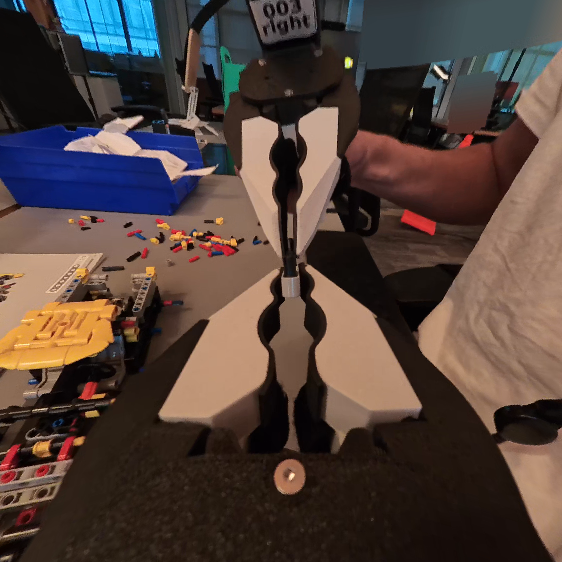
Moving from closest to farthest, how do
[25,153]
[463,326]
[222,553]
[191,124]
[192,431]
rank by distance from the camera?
[222,553] → [192,431] → [463,326] → [25,153] → [191,124]

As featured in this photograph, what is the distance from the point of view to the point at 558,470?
0.529 feet

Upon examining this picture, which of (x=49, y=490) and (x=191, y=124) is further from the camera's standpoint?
(x=191, y=124)

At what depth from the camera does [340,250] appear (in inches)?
15.92

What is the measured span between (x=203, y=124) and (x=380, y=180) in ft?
4.434

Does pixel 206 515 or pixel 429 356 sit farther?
pixel 429 356

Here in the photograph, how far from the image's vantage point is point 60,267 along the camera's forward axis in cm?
36.2

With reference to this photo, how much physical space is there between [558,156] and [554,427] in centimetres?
20.4

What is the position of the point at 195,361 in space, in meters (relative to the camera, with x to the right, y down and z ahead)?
(-0.024, 0.024, 0.079)

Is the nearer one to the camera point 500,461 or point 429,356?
point 500,461

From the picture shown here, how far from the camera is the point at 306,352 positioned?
266mm

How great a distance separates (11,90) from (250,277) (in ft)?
4.251

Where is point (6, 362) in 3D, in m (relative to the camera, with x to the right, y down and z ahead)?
(-0.164, 0.050, 0.171)

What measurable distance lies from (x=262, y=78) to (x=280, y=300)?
0.164 metres

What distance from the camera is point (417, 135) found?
3177 mm

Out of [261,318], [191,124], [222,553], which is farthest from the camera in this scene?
[191,124]

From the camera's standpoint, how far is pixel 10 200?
0.529 meters

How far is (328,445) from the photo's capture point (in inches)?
7.61

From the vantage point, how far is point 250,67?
0.198 meters

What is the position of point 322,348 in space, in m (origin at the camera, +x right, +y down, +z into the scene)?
(0.013, 0.021, 0.081)

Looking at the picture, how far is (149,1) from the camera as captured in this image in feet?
17.266

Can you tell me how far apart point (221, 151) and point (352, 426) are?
107.4cm

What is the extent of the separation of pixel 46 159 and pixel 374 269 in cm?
53.6
